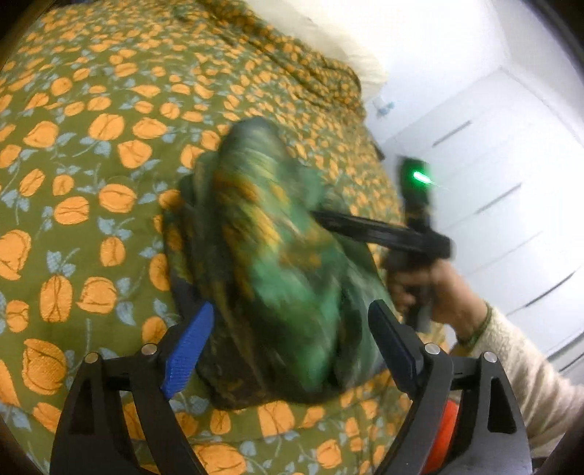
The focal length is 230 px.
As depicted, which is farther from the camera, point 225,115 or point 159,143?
point 225,115

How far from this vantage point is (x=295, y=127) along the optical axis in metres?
0.581

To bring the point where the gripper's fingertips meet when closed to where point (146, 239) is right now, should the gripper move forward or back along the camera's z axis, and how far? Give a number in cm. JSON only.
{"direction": "forward", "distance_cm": 5.0}

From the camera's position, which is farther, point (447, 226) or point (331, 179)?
point (447, 226)

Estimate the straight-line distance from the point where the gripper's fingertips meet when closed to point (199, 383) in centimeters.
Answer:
11.7

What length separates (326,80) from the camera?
1.089m

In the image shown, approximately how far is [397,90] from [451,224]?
131.7cm

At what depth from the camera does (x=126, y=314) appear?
14.0cm

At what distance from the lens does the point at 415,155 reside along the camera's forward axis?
190.1cm

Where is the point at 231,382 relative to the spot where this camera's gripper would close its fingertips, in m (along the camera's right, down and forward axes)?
(-0.044, 0.068, 0.012)

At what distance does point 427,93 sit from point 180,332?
8.404 ft

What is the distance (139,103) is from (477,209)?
83.67 inches

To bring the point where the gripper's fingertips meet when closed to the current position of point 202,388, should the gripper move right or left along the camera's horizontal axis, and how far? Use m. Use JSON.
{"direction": "left", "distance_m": 0.075}

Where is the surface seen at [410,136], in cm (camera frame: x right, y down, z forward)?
(127.9, -115.0, 198.0)

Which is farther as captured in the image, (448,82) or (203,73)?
(448,82)

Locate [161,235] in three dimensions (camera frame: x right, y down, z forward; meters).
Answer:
(-0.124, -0.008, 0.194)

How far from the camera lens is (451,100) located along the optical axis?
5.256ft

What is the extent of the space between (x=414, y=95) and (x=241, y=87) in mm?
2051

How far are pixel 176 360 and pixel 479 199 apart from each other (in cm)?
213.8

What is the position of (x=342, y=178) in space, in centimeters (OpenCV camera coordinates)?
(15.2, -19.3, 63.5)

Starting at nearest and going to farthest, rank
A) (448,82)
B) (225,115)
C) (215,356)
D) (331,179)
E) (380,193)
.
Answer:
1. (215,356)
2. (225,115)
3. (331,179)
4. (380,193)
5. (448,82)

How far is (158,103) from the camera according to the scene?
245mm

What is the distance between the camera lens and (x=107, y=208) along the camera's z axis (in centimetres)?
15.8

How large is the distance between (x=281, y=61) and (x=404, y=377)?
121.2 cm

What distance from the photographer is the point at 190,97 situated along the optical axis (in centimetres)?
30.3

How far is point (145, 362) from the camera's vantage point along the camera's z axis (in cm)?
6.1

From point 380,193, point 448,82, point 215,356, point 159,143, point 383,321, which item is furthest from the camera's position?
point 448,82
